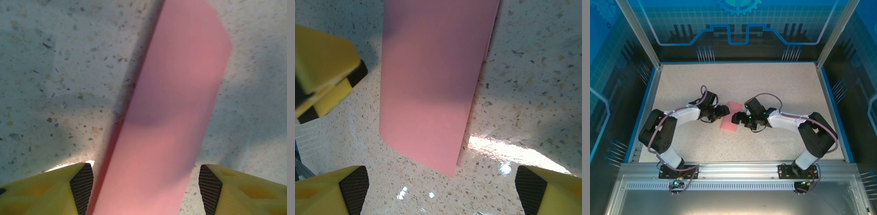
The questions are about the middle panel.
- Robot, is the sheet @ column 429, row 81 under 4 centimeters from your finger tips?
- no
